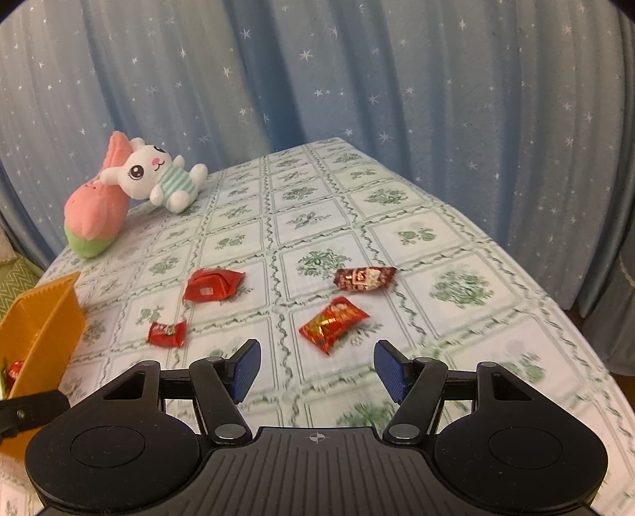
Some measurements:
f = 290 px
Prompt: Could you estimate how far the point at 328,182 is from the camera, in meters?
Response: I'd estimate 0.43 meters.

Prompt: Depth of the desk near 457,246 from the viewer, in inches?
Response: Looks like 10 inches.

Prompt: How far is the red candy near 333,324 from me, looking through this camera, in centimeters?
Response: Roughly 21 centimeters from the viewpoint.

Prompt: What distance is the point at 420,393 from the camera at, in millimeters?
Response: Looks like 72 millimeters.

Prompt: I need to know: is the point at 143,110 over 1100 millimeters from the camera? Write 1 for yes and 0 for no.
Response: 0

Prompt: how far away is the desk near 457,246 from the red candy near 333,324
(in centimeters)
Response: It comes to 15 centimeters.

